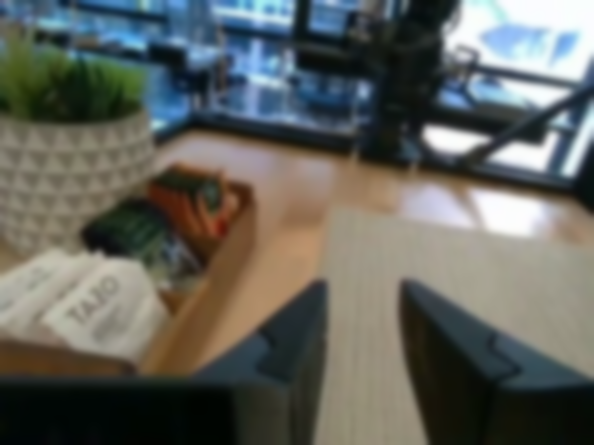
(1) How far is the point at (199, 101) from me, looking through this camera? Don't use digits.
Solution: two hundred twenty-eight centimetres
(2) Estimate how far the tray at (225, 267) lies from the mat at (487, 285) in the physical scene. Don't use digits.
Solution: twenty-seven centimetres
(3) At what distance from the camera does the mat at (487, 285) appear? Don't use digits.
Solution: forty centimetres
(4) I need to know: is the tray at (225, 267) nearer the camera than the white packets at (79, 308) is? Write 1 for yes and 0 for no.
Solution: 0
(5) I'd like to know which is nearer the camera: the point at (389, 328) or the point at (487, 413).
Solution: the point at (487, 413)
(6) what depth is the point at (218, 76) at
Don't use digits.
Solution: two hundred twenty-eight centimetres
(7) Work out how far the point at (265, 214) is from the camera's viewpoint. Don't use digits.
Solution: forty-nine centimetres
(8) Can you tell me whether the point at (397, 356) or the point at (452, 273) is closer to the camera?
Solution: the point at (397, 356)
